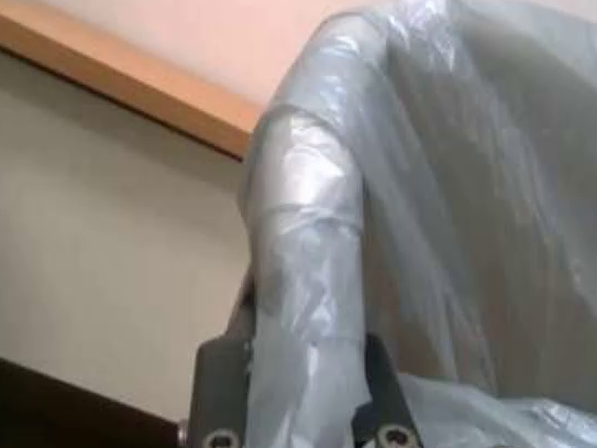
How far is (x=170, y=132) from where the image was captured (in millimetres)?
345

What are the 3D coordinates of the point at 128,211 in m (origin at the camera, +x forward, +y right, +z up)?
(0.350, -0.115, 0.006)

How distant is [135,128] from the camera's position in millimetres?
340

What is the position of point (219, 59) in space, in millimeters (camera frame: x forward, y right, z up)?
(656, -98, 148)

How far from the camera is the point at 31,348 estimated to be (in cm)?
35.1

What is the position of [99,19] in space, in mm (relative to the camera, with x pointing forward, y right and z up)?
(621, -235, 180)

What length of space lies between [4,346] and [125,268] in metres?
0.094

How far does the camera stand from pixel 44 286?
1.135 feet

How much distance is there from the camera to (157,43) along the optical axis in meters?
0.639

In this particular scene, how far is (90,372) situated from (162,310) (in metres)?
0.062

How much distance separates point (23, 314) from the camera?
34.5 cm

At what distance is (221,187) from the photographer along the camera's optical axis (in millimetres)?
361

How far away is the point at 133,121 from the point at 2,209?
0.317ft

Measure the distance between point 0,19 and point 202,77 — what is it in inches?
14.25

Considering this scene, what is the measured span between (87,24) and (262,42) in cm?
20.7

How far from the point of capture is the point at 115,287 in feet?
1.173

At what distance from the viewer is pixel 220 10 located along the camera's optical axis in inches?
25.38

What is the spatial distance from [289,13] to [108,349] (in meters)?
0.409
